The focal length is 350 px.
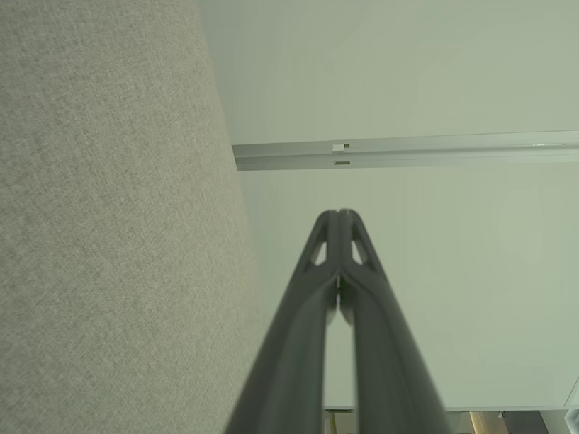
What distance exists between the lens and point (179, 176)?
0.29 m

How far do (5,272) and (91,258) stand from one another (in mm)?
47

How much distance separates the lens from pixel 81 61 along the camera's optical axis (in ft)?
0.62

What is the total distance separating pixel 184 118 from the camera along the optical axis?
0.30 metres

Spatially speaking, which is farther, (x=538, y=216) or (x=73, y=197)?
(x=538, y=216)

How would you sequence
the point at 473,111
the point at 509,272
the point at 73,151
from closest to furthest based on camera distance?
the point at 73,151, the point at 473,111, the point at 509,272

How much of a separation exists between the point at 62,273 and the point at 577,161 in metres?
0.85

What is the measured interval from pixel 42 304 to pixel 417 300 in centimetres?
88.0

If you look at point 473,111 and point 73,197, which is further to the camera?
point 473,111

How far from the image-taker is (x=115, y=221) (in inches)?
8.61

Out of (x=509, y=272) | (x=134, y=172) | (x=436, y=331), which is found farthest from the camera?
(x=436, y=331)

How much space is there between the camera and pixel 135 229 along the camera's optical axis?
0.24 meters

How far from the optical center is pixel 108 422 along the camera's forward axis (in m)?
0.21

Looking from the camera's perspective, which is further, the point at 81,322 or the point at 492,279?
the point at 492,279

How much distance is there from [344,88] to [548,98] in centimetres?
39.0

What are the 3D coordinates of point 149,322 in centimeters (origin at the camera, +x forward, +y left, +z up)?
(25.1, 9.5, -7.2)

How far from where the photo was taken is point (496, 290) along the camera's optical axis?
0.84 meters

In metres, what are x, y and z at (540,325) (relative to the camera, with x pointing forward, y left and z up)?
(0.882, -0.690, -0.301)

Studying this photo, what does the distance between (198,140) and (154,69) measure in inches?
3.18

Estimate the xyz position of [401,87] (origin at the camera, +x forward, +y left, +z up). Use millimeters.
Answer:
(632, -216, 251)

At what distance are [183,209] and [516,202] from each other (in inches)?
28.18

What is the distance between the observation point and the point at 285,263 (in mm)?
939

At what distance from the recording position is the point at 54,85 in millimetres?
174
